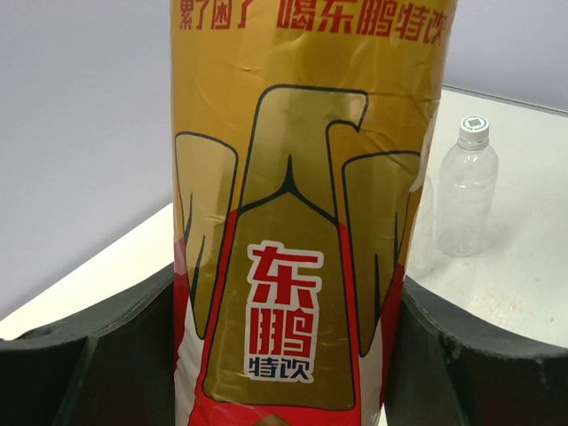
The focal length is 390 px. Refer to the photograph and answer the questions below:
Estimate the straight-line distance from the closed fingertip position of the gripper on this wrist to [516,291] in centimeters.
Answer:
44.9

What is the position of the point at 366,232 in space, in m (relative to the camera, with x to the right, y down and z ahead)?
(0.018, 0.004, 0.082)

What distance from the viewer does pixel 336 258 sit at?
82mm

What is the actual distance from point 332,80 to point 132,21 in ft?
2.137

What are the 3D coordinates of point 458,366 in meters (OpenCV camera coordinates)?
(0.029, 0.025, 0.061)

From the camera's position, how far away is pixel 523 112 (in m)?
0.726

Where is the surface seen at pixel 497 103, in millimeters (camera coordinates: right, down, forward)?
(438, -225, 768)

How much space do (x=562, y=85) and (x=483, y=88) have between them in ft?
0.530

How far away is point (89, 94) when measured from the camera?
0.613 meters

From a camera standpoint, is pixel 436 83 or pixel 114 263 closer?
pixel 436 83

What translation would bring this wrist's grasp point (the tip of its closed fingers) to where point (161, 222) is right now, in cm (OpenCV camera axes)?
(-23.5, -0.1, 59.9)

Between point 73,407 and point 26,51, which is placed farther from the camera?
point 26,51

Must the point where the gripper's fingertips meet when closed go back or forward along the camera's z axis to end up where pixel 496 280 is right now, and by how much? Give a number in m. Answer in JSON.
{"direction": "forward", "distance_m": 0.345}

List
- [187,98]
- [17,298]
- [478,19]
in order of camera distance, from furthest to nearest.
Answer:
[478,19] → [17,298] → [187,98]

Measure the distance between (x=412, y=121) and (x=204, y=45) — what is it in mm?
45

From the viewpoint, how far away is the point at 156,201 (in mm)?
778

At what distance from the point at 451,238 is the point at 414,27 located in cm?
49.1

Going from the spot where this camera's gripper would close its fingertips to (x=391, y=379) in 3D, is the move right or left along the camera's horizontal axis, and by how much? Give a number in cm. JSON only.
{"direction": "right", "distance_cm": 2.8}

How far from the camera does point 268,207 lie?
0.079 m

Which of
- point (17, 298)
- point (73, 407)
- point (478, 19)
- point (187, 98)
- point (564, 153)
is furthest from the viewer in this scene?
point (478, 19)

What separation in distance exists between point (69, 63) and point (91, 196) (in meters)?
0.221

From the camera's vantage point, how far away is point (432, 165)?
0.680 metres

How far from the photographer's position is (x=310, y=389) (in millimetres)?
89

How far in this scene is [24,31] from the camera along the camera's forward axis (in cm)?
52.9

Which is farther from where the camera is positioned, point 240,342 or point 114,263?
point 114,263

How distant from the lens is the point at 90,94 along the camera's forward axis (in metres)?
0.615

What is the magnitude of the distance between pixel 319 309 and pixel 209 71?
0.181 ft
